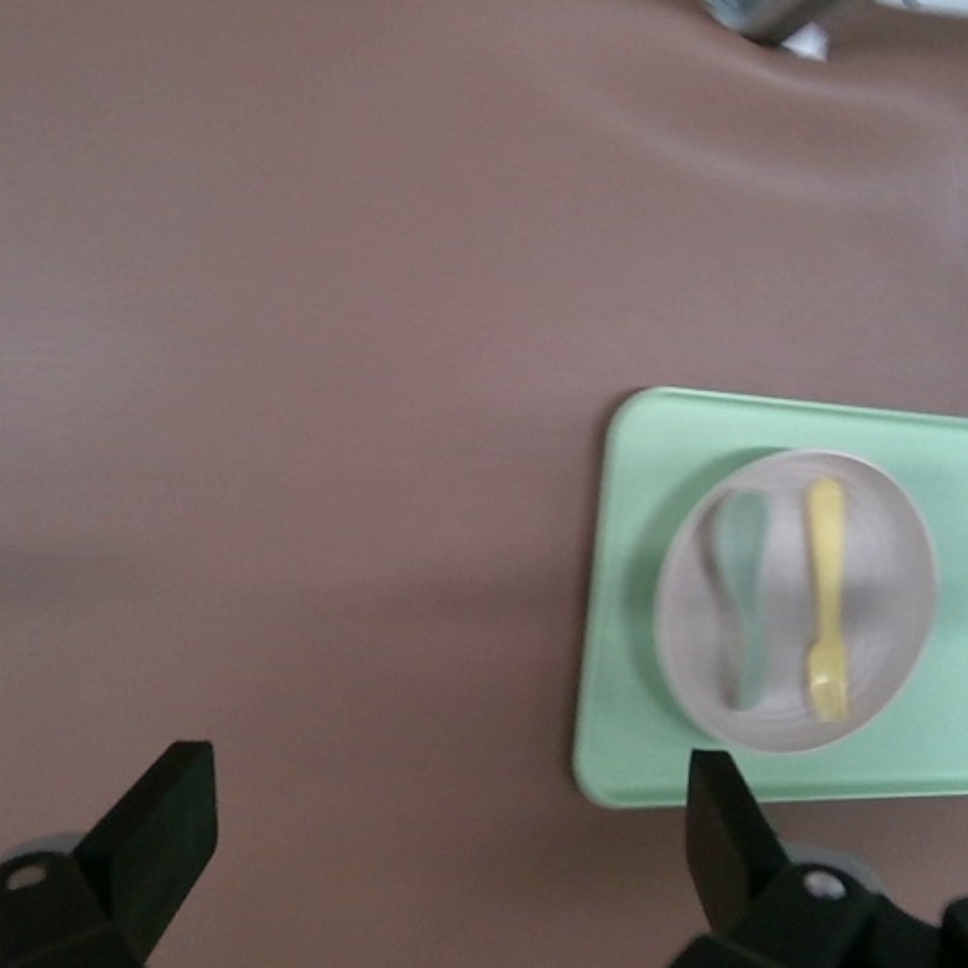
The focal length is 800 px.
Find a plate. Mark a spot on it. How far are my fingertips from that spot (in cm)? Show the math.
Where the fingertips would meet: pixel (452, 793), depth ≈ 16.4 cm
Plate: pixel (890, 586), depth ≈ 53.2 cm
Ahead = object depth − fingertip depth = 53.2 − 16.4 = 36.8 cm
Right of the fingertips ≈ 26.9 cm
Down from the fingertips ≈ 0.1 cm
Straight-line distance = √(ahead² + right² + down²) = √(36.8² + 26.9² + 0.1²) = 45.6 cm
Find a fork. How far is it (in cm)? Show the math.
Pixel: (824, 501)
Edges: (824, 476), (828, 720)
Size in pixels = √((828 − 824)² + (720 − 476)²) = 244 px
Real size ≈ 16.1 cm
Depth = focal length × real size / size in pixels = 800 × 16.1 / 244 = 52.8 cm
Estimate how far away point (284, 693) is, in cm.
45.8
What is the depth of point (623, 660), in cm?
50.0
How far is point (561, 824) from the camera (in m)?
0.508
